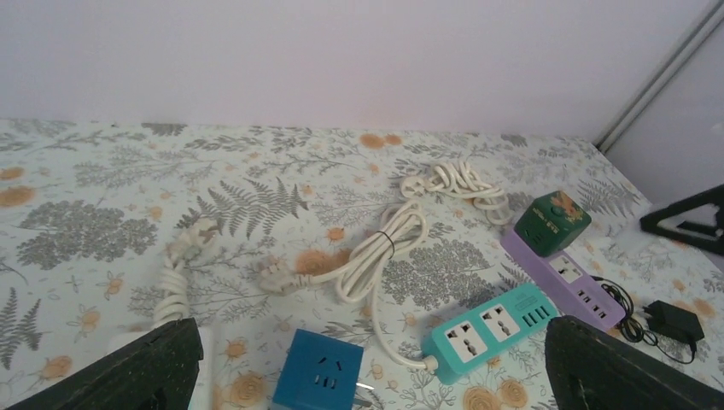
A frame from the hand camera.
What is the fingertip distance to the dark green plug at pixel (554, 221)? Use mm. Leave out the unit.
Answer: 405
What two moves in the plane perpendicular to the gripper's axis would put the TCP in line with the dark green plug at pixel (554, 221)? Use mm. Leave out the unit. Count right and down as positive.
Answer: 219, 130
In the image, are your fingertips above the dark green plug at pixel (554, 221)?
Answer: no
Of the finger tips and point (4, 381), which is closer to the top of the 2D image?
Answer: the finger tips
